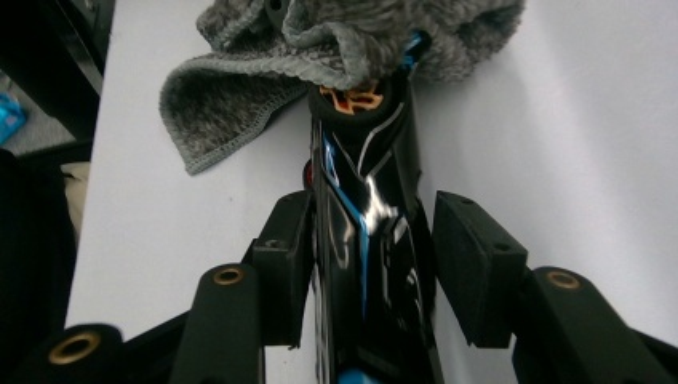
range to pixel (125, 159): 6 inches
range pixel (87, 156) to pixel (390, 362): 17 inches
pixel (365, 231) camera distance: 3 inches
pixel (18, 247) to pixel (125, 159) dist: 5 inches
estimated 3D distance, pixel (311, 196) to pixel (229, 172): 3 inches
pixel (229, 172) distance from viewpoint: 6 inches
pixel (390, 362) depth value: 3 inches
